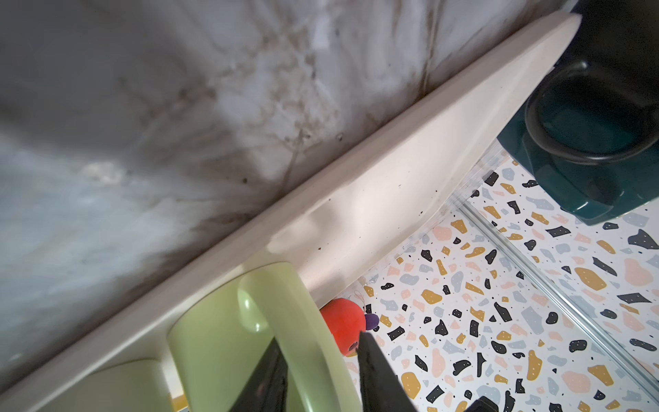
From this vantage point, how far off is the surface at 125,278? 7.6 centimeters
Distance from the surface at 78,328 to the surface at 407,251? 82.7 centimeters
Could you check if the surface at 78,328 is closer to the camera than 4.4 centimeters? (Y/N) N
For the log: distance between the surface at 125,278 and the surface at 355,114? 9.4 centimeters
